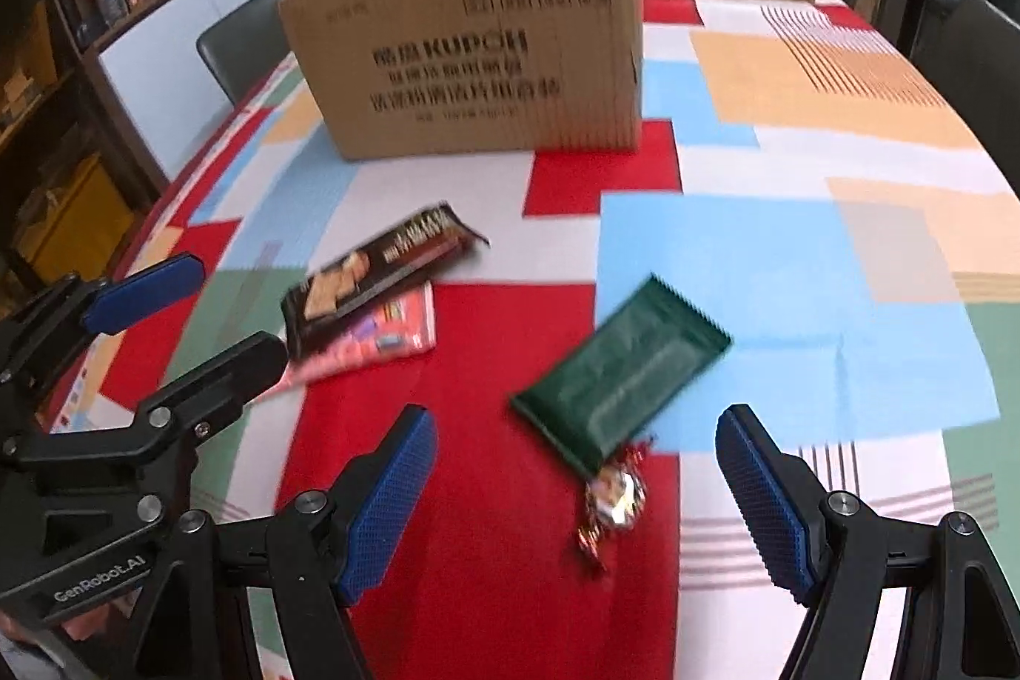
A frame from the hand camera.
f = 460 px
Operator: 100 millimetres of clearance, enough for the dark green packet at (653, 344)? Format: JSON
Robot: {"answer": true}
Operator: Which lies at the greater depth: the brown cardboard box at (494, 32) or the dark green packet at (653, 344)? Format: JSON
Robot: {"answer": "brown cardboard box"}
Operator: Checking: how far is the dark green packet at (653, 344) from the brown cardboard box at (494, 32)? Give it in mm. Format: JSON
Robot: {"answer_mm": 191}
